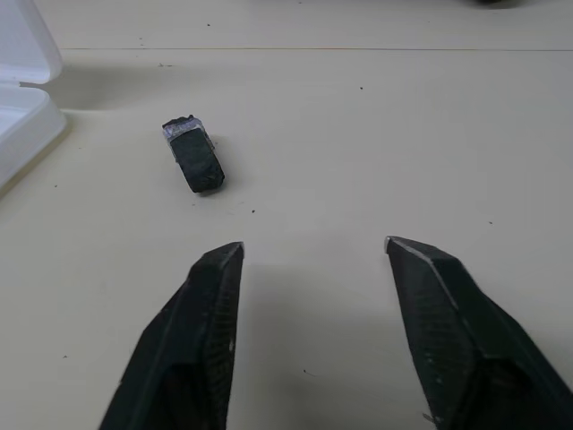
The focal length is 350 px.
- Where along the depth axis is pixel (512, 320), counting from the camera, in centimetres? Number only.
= 6.3
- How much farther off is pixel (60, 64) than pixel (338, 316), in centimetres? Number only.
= 8.2
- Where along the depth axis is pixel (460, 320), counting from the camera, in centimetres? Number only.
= 6.2
